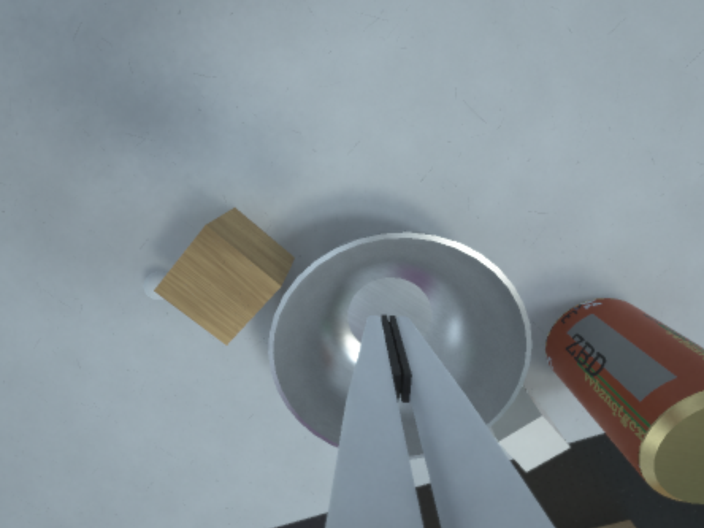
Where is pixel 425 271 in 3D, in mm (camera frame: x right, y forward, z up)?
(52, 271, -6)

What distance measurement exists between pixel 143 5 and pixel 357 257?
0.202m

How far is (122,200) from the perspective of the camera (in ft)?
0.863

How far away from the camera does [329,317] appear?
0.926 feet

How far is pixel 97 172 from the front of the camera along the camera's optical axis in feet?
0.843

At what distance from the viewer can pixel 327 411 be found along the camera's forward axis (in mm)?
268

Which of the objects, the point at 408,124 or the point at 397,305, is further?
the point at 397,305

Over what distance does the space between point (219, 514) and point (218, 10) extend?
0.420m

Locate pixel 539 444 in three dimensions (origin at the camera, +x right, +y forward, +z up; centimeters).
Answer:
(13.8, 28.1, -13.3)

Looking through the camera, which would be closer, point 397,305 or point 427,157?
point 427,157

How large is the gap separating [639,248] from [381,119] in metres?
0.201

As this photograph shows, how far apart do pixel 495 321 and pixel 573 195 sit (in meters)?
0.100

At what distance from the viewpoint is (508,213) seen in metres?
0.264

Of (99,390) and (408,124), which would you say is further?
(99,390)

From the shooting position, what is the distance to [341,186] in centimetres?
25.9

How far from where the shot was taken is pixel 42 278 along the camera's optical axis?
283 mm

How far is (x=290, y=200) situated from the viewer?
10.33 inches
